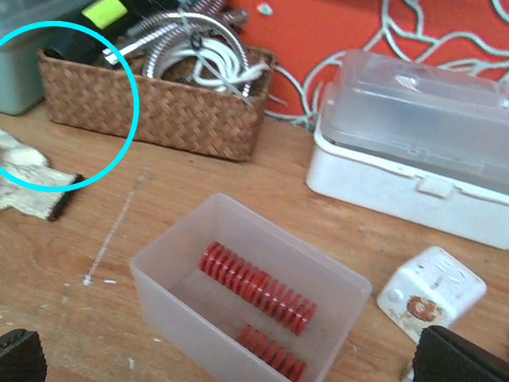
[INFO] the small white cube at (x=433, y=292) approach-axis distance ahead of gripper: 18.2 centimetres
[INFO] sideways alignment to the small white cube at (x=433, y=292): Right 16.1 centimetres
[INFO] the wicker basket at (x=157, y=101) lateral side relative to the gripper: Left
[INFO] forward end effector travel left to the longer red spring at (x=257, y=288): 18.9 centimetres
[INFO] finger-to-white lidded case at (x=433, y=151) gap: 38.0 centimetres
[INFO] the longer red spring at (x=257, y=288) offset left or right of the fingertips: Right 2.2 centimetres
